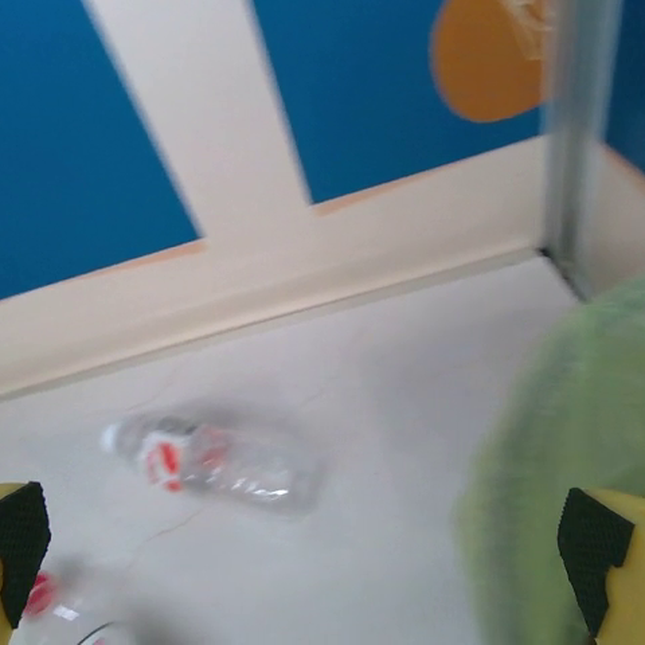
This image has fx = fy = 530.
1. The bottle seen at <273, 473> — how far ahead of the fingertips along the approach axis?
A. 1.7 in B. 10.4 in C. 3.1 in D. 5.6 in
B.
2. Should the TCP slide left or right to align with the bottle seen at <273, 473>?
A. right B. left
B.
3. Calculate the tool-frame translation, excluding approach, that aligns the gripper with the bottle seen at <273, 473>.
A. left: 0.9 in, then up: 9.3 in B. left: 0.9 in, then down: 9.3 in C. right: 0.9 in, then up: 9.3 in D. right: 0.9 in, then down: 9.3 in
B.
